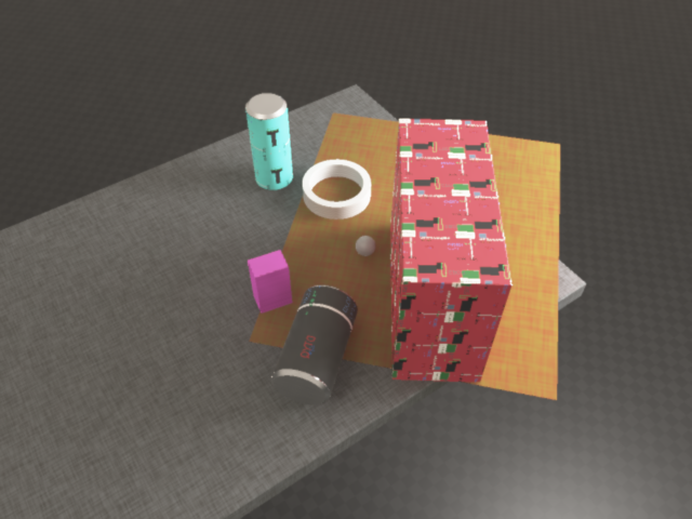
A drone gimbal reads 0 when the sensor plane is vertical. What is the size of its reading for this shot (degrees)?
50°

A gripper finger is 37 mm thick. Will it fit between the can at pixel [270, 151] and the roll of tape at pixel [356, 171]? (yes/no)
no

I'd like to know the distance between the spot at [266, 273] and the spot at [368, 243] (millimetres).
155 mm

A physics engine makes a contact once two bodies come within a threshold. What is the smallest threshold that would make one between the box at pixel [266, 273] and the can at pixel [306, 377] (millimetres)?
23 mm

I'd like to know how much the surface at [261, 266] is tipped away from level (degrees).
0°

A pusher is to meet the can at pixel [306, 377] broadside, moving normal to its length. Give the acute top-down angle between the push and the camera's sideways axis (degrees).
15°

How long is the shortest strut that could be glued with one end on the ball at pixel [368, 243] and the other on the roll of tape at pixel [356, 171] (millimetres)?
53 mm

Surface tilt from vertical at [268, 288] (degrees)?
0°

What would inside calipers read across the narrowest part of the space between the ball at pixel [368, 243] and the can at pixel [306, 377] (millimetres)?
97 mm

